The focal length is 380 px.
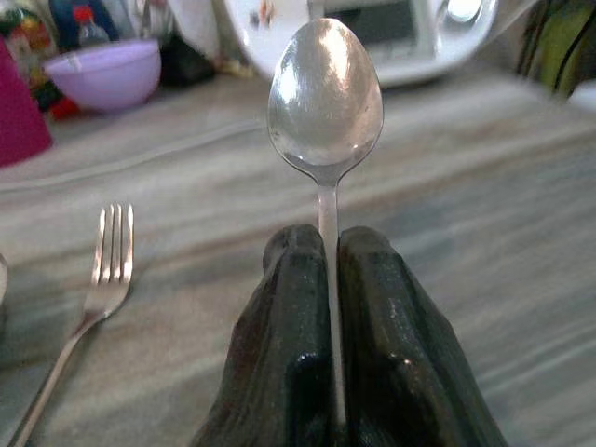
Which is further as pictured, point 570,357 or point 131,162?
point 131,162

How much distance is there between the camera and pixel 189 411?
5.46 inches

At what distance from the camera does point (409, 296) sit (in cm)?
6.6

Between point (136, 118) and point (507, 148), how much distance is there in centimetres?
38.1

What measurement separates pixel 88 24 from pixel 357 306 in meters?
0.605

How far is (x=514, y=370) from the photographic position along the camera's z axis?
135 mm

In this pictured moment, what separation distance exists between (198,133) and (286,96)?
263 mm

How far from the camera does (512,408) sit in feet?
0.408

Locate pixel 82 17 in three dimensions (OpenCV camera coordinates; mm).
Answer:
(-291, -271, 510)

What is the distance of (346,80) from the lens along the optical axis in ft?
0.401

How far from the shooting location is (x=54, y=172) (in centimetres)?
34.3

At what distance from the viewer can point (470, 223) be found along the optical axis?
0.671 ft

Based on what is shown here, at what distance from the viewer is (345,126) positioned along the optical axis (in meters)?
0.120

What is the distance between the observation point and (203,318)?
174 millimetres

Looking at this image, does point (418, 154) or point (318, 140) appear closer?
point (318, 140)

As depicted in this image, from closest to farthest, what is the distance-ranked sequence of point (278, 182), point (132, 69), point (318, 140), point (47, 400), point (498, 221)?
1. point (318, 140)
2. point (47, 400)
3. point (498, 221)
4. point (278, 182)
5. point (132, 69)

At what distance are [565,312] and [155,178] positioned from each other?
0.905 ft

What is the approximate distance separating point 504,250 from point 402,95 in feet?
0.781

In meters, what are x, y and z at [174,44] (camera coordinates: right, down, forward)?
(-0.168, -0.237, 0.515)

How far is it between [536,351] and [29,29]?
639 mm

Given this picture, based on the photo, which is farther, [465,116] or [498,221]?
[465,116]

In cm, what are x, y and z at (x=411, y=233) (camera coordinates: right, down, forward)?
(6.2, 0.9, 20.5)

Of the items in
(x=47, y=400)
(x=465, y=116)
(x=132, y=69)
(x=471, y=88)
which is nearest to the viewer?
(x=47, y=400)
